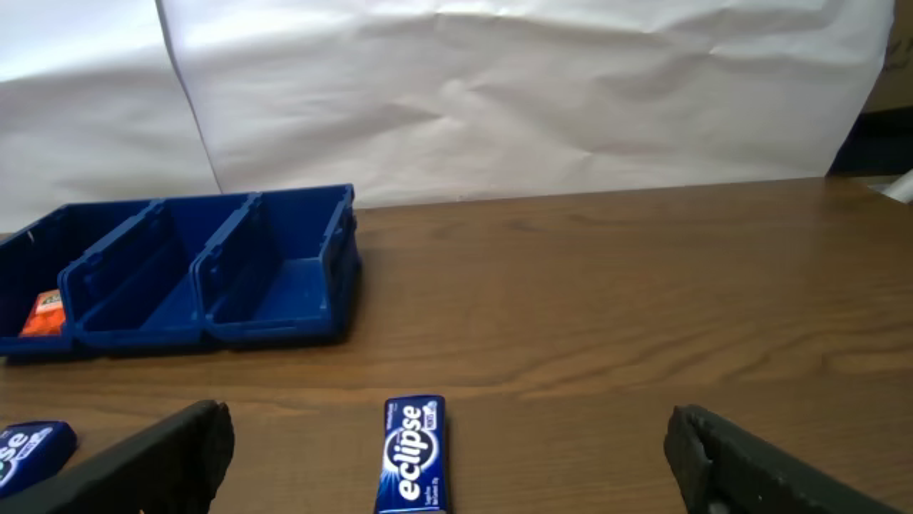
If the camera pans left, does the blue packet seen at column 39, row 441 leave the frame earlier or later than whatever is at the centre right now?
Answer: later
Is the blue pack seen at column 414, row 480's center x pixel coordinate greater than the blue packet seen at column 39, row 441's?
Answer: yes
